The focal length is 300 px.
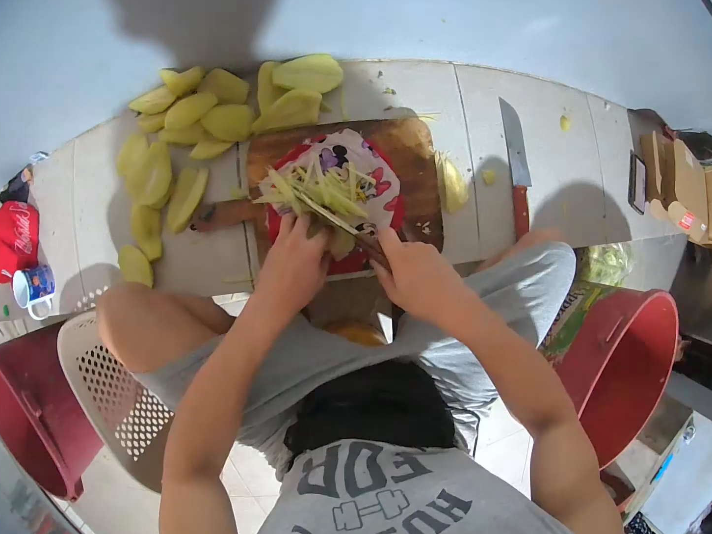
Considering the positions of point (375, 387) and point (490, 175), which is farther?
point (490, 175)

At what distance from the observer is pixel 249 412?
374 mm

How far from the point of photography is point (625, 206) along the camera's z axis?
56.3cm

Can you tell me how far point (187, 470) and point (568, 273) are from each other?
0.570m

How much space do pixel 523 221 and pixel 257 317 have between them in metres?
0.484

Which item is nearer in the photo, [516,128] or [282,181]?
[282,181]

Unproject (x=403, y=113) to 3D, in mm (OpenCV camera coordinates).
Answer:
(80, -262, 461)

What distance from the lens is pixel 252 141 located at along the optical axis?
1.377 ft

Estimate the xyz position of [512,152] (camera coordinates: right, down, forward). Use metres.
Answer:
(0.299, -0.222, 0.491)

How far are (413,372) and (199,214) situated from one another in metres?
0.414

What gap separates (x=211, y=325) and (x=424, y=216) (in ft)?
1.190

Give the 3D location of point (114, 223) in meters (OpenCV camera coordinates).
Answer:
(-0.431, -0.080, 0.406)

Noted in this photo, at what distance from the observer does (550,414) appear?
0.877ft

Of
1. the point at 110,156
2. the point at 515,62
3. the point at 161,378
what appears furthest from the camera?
the point at 515,62

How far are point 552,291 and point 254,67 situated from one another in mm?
579

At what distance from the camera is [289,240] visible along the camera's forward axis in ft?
1.147

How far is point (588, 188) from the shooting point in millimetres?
522

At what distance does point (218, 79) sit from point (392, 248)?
0.409 metres

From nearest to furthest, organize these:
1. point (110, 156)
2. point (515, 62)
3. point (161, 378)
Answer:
1. point (161, 378)
2. point (110, 156)
3. point (515, 62)

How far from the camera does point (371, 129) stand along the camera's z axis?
1.411ft

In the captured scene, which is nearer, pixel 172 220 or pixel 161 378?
pixel 161 378

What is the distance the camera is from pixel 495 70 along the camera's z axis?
46.5 cm

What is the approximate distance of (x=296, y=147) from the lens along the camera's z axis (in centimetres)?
41.8
